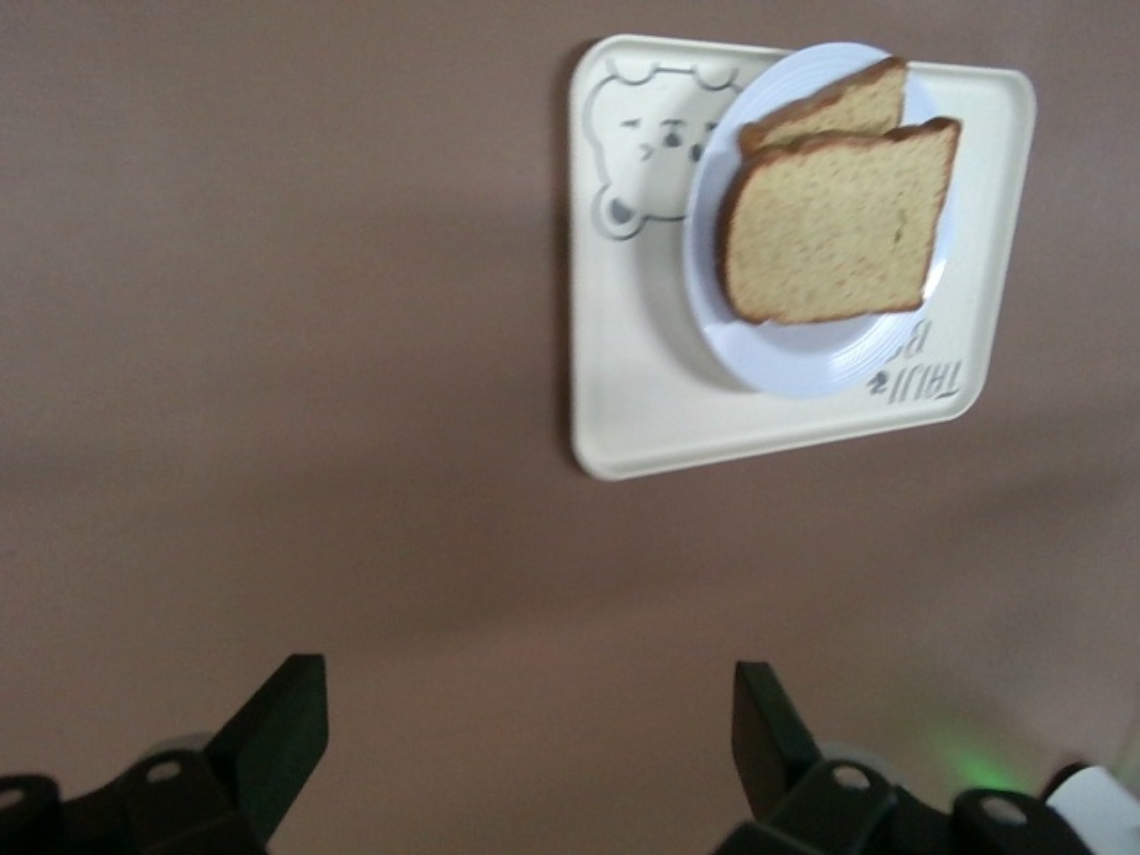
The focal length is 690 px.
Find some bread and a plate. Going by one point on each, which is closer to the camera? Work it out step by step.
Bread: at (829, 214), depth ≈ 40.4 cm
Plate: at (797, 360), depth ≈ 49.2 cm
Depths: 40.4 < 49.2
Closer: bread
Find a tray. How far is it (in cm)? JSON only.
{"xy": [659, 408], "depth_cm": 47.7}
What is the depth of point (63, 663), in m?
0.37
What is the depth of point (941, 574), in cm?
65.8
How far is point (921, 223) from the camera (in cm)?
42.2
